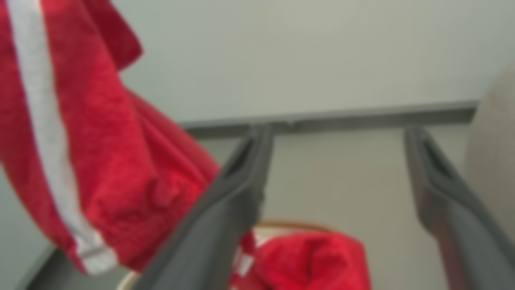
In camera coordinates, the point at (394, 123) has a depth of 29.7 inches.
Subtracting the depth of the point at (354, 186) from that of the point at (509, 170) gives -15.3 inches.
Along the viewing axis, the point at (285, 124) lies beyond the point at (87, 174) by 26.4 inches.
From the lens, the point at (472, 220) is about 2.6 inches away.
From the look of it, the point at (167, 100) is 33.4 inches from the camera.
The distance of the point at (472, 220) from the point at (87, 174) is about 7.6 inches.
